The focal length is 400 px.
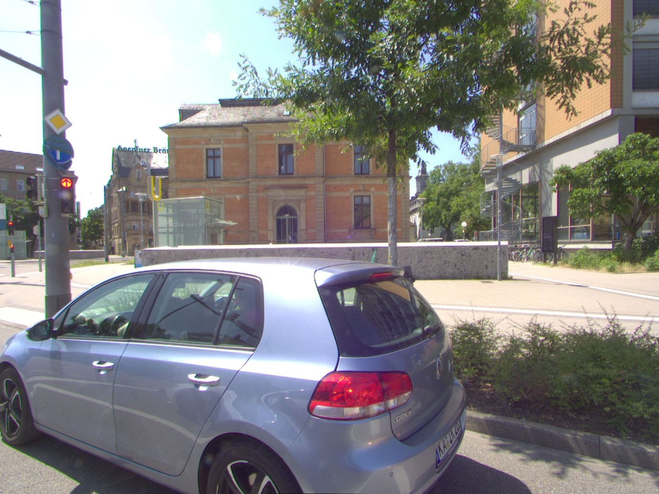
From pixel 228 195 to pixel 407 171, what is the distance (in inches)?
1159

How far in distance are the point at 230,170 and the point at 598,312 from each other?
29618 millimetres

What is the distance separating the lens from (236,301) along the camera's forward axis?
3.41 m

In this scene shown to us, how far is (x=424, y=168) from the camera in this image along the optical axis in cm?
538

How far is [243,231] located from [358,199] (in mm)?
10250

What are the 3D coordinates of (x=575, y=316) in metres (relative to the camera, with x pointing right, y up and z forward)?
(4.69, -1.28, 7.92)

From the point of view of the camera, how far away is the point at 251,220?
3265cm

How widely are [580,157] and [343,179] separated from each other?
16.2 meters

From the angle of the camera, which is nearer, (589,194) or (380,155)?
(380,155)

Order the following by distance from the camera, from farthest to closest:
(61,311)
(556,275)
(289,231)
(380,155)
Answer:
(289,231)
(556,275)
(380,155)
(61,311)

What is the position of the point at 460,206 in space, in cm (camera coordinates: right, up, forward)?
(2190, 650, 6904)

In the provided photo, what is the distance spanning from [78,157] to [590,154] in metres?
25.3

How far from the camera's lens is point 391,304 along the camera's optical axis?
9.43 ft

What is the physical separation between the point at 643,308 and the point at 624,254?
1313 centimetres

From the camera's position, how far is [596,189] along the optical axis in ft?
66.1

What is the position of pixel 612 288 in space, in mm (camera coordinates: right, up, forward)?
(8824, -1248, 13001)

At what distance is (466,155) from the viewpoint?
5.11 metres

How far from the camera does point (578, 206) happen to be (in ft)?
66.7

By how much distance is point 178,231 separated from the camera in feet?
80.3

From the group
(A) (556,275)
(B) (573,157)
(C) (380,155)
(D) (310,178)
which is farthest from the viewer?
(D) (310,178)

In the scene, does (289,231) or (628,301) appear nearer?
(628,301)

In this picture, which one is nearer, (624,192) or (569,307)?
(569,307)

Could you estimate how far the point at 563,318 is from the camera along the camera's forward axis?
768 centimetres
